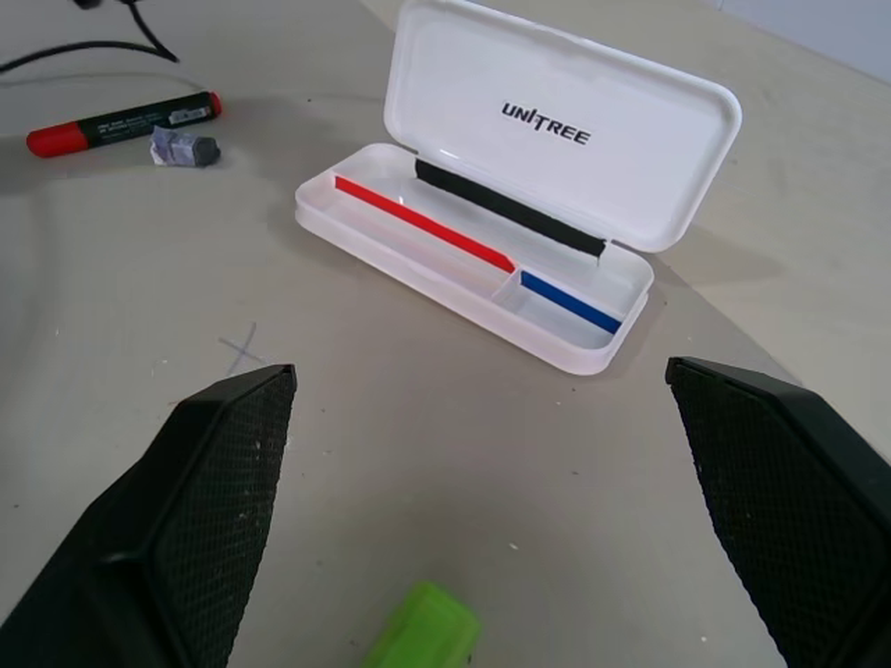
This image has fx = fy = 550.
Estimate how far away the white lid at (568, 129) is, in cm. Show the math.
True size: about 18.7 cm
Edges: (392, 70), (712, 178)
Size in the image = sqrt((712 - 392)^2 + (178 - 70)^2) = 338 px
Distance = focal length * true size / size in the image = 550 * 18.7 / 338 = 30.4 cm
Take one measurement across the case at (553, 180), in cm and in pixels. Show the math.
True size: about 18.5 cm
Edges: (388, 89), (670, 244)
Size in the image = sqrt((670 - 388)^2 + (244 - 89)^2) = 322 px
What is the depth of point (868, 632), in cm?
6.1
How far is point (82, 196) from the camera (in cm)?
31.6
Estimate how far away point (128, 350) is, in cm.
24.8
